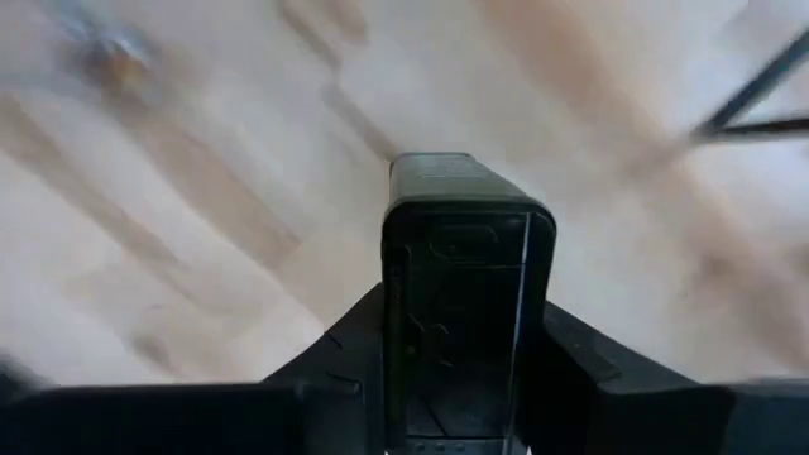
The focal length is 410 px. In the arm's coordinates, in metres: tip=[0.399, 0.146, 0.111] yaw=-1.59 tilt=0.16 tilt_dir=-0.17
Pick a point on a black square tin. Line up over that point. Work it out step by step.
Black square tin: at (467, 285)
Where the gripper would land: (452, 298)
Offset right in the image: about -0.001 m
Offset up in the image: about 0.016 m
Image right, in the arm's axes = (cos(yaw), sin(yaw)) = (cos(-1.59), sin(-1.59)) = (-0.019, -1.000)
Image up, in the arm's axes = (-sin(yaw), cos(yaw)) = (1.000, -0.019)
Move = offset right * image right + offset up * image up = -0.001 * (-0.019, -1.000) + 0.016 * (1.000, -0.019) = (0.016, 0.001) m
New position = tip + move = (0.399, 0.146) + (0.016, 0.001) = (0.415, 0.147) m
Distance to move = sqrt(0.016^2 + 0.001^2) = 0.016 m
Lined up before the move (within 0.02 m)? 0.016 < 0.02, so yes
